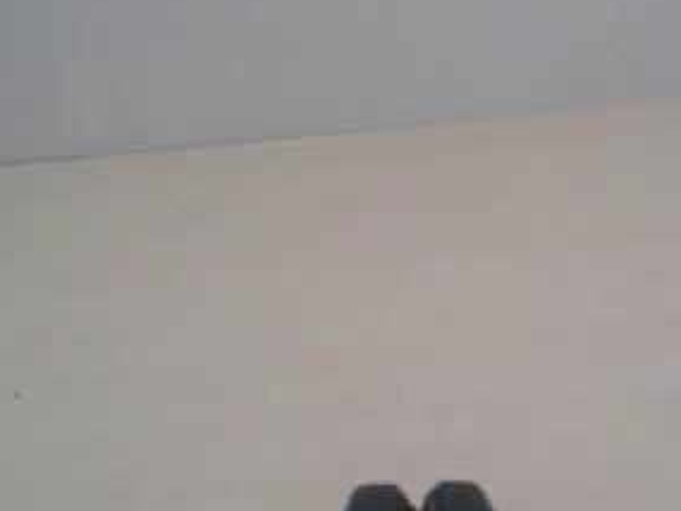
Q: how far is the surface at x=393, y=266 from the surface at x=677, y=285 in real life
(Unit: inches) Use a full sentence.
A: Taking depth into account, the surface at x=677, y=285 and the surface at x=393, y=266 are 5.1 inches apart.
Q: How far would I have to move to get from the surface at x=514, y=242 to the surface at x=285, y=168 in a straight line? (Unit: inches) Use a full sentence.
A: The distance of the surface at x=514, y=242 from the surface at x=285, y=168 is about 6.1 inches.
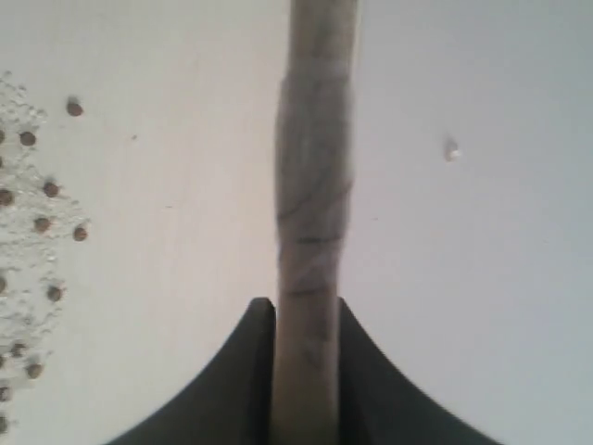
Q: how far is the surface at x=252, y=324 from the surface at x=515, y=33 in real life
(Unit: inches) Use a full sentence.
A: Taking depth into account, the surface at x=515, y=33 and the surface at x=252, y=324 are 19.2 inches apart.
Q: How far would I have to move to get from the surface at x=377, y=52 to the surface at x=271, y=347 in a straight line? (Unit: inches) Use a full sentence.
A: The distance of the surface at x=377, y=52 from the surface at x=271, y=347 is about 20.4 inches.
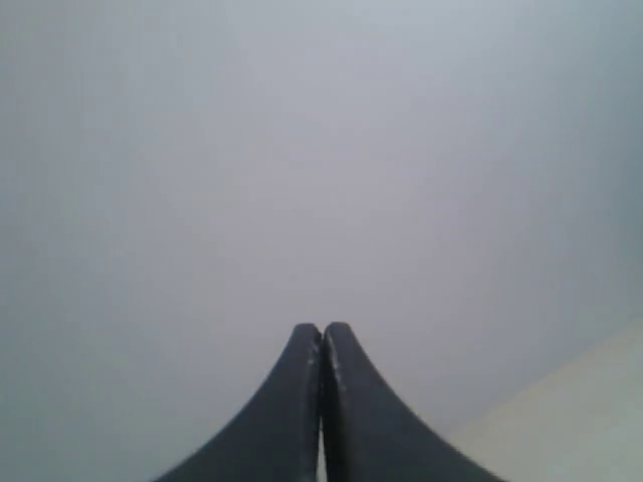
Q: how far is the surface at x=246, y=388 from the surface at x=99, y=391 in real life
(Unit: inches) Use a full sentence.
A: Taking depth into account, the surface at x=99, y=391 and the surface at x=246, y=388 are 6.6 inches apart.
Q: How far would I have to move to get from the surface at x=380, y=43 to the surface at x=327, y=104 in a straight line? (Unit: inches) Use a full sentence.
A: The distance of the surface at x=380, y=43 from the surface at x=327, y=104 is about 3.5 inches.
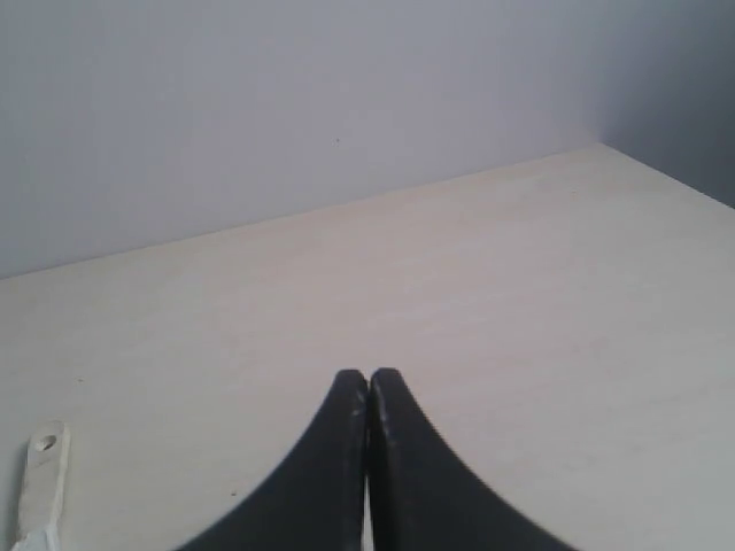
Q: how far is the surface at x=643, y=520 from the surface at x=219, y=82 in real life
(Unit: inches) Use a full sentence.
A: Taking depth into account, the surface at x=219, y=82 and the surface at x=643, y=520 are 20.5 inches apart.
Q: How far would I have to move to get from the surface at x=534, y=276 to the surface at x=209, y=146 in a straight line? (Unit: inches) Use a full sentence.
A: The distance of the surface at x=534, y=276 from the surface at x=209, y=146 is about 14.4 inches.
